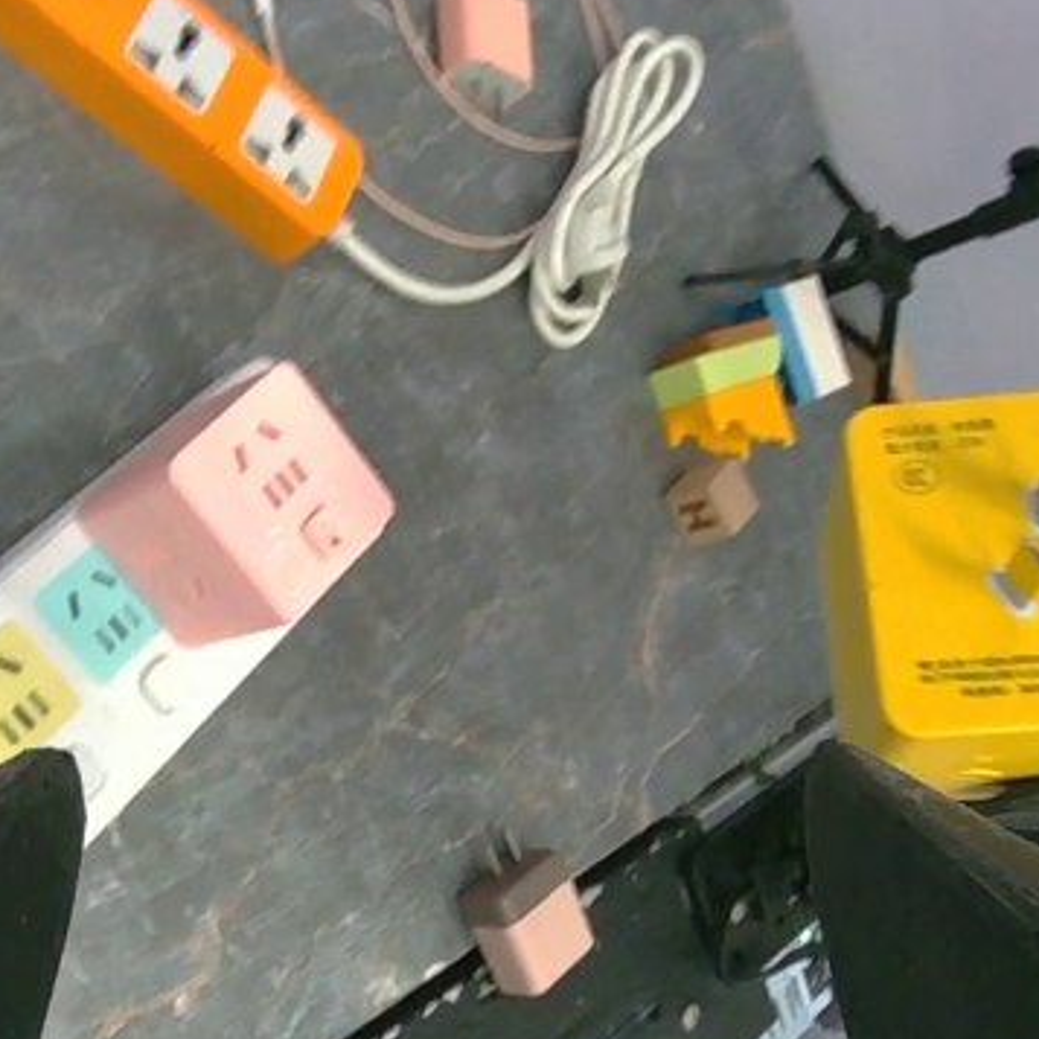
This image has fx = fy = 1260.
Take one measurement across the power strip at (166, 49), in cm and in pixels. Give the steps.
Real span ≈ 5.7 cm
Endpoints: (105, 126), (203, 3)
Apparent span = √((203 − 105)² + (126 − 3)²) = 157 px
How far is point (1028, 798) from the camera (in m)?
0.224
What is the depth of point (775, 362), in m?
0.660
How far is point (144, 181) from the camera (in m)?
0.460
